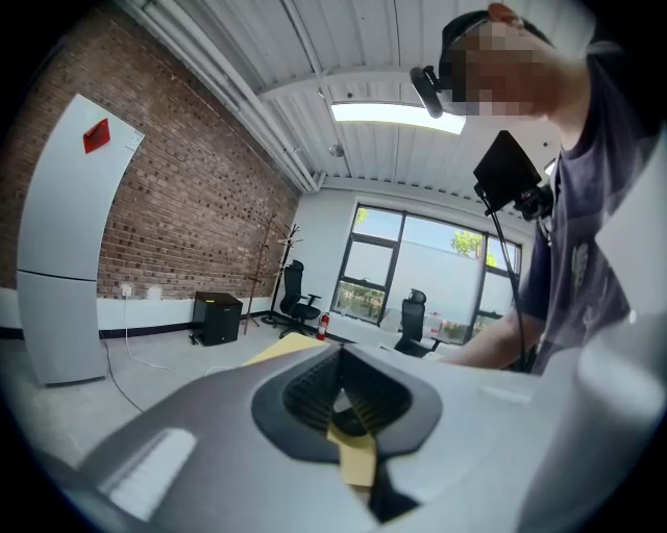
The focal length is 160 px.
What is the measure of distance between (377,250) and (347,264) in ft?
1.99

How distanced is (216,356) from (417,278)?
2.93 m

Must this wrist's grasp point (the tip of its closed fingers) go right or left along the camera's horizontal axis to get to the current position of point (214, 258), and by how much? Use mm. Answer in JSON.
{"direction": "left", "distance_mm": 1481}

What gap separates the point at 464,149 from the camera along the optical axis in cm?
128.7

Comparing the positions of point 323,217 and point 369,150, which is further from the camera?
point 323,217

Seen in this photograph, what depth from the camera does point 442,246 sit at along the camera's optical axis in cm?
247.0

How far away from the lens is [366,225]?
9.361ft

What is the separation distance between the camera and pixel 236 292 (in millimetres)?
2002

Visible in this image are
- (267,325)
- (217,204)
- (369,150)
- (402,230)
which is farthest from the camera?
(402,230)

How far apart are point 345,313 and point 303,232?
5.533 ft

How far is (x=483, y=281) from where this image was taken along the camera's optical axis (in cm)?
215.7

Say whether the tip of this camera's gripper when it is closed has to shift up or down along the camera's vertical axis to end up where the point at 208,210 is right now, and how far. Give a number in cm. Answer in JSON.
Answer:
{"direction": "up", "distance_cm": 66.6}

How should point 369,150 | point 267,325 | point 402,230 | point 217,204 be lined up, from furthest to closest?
point 402,230 → point 267,325 → point 369,150 → point 217,204

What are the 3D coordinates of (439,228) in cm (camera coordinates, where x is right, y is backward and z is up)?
(184.9, -252.1, 69.3)

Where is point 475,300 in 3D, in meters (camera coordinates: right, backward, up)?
(2.415, -2.188, -0.595)

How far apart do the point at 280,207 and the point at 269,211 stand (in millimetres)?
286

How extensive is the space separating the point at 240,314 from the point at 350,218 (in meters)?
2.27

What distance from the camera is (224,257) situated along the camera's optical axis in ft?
5.68

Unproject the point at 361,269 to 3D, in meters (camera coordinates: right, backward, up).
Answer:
(0.424, -2.786, -0.048)

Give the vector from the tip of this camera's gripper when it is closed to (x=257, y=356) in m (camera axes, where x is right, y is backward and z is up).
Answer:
(-0.272, -0.336, -0.246)

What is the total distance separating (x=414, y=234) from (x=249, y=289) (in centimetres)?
292.7

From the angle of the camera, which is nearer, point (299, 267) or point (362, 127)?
point (362, 127)

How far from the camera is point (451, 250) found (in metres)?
2.42

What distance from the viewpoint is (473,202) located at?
2050mm

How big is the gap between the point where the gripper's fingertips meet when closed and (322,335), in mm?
2458

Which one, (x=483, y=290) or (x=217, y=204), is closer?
(x=217, y=204)

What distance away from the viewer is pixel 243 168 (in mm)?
1615
